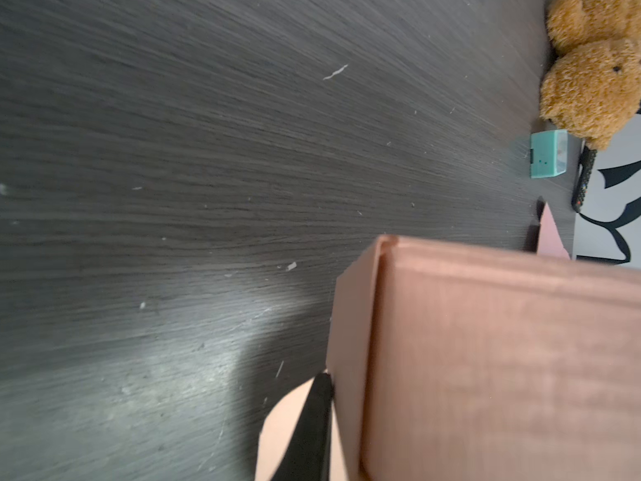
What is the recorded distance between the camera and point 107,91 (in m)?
0.112

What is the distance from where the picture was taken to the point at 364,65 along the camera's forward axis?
184mm

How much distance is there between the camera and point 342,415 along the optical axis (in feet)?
0.231

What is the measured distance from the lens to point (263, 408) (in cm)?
16.5

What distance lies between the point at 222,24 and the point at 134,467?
192mm

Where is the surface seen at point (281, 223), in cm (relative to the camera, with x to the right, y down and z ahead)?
(-2.1, -1.0, 16.0)

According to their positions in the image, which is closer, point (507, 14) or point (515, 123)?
point (507, 14)

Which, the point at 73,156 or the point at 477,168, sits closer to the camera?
the point at 73,156

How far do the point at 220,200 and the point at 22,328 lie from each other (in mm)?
80

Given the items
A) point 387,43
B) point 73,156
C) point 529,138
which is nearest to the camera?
point 73,156

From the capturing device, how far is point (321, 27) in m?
0.163

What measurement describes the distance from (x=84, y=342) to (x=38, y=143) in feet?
0.230

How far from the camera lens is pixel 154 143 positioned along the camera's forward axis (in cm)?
12.3

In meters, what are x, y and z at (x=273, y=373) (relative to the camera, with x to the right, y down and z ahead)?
(-0.027, 0.072, 0.166)

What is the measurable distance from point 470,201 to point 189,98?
0.883ft

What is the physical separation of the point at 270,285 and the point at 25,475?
108mm

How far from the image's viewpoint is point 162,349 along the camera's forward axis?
0.132 m

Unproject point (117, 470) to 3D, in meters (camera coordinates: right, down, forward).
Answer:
(-0.085, 0.091, 0.127)

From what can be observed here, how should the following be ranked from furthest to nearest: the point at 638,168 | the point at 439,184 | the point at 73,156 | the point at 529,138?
the point at 638,168 → the point at 529,138 → the point at 439,184 → the point at 73,156

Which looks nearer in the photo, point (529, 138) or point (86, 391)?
point (86, 391)

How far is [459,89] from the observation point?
0.254 metres

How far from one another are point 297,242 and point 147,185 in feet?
0.257

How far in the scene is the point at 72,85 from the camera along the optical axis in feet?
0.351
